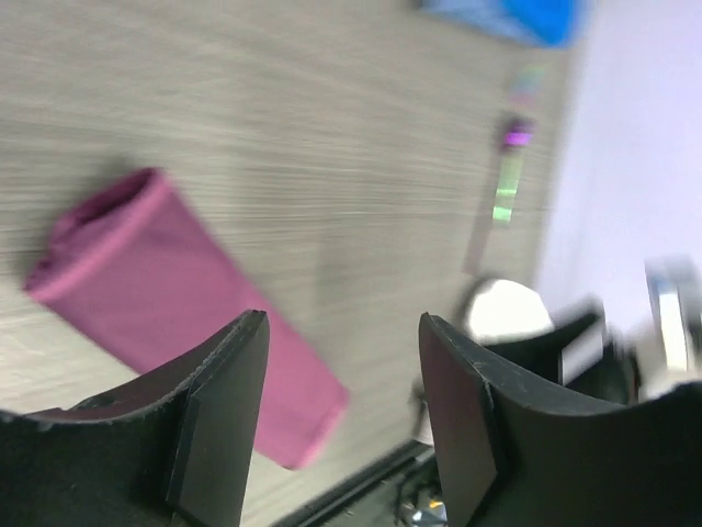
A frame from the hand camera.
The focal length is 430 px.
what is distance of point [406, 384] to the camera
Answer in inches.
19.9 in
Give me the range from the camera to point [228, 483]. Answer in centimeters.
10.5 cm
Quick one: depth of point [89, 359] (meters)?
0.241 m
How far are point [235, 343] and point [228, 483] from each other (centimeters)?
3.4 cm
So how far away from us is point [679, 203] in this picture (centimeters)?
64.4 cm
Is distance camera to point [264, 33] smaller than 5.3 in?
Nope
